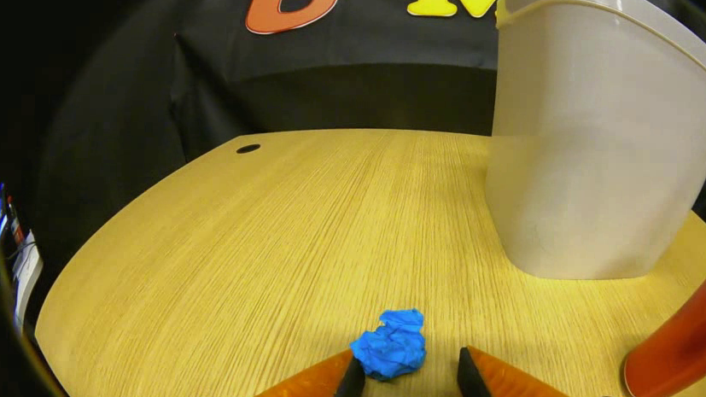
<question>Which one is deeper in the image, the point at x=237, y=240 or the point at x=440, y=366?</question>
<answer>The point at x=237, y=240.</answer>
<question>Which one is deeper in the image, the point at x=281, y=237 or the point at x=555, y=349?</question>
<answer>The point at x=281, y=237.</answer>
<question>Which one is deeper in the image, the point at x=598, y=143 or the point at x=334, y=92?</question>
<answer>The point at x=334, y=92.</answer>
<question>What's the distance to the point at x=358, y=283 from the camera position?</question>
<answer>About 18.6 centimetres.</answer>
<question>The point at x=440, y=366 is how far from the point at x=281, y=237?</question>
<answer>About 18.4 centimetres.</answer>
